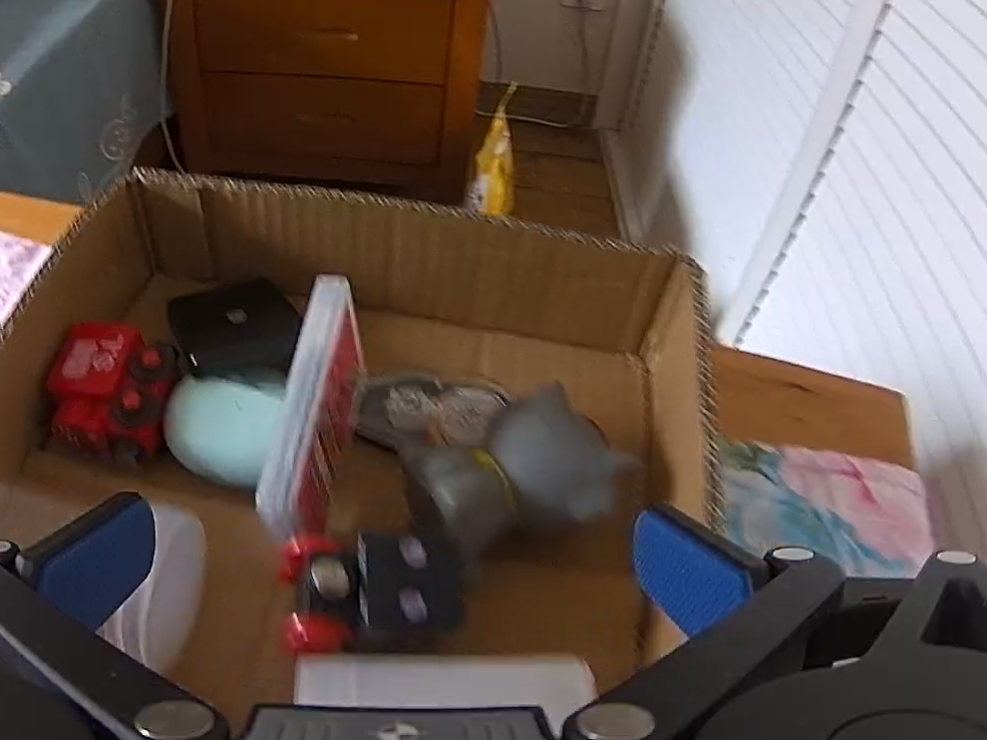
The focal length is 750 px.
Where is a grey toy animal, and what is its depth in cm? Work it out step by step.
Pixel: (542, 469)
Endpoints: (412, 518), (604, 439)
Size in the image = √((604 − 412)² + (518 − 439)²) = 208 px
True size ≈ 6.9 cm
Depth = focal length × true size / size in the image = 750 × 6.9 / 208 = 24.9 cm
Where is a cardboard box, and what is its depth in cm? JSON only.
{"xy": [520, 307], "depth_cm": 32.5}
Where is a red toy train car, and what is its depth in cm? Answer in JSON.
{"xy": [112, 379], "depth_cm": 26.9}
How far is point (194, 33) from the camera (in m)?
1.01
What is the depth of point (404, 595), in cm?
19.5
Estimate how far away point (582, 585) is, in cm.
25.0
